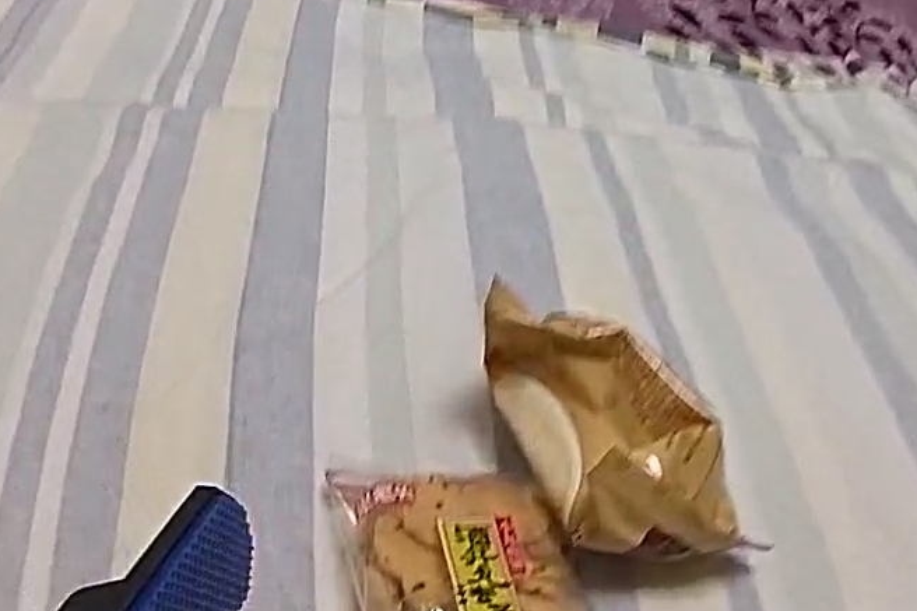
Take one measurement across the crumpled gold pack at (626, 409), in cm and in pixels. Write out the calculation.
Real size ≈ 4.9 cm
Edges: (525, 464), (682, 380)
Apparent size = √((682 - 525)² + (464 - 380)²) = 178 px
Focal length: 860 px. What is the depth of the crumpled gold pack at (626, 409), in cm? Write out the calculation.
Distance from the camera = focal length × real size / apparent size = 860 × 4.9 / 178 = 23.7 cm
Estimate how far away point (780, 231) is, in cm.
40.2
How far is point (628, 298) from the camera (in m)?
0.34
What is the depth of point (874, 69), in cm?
72.3
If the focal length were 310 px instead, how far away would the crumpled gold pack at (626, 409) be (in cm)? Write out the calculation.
Distance from the camera = focal length × real size / apparent size = 310 × 4.9 / 178 = 8.5 cm
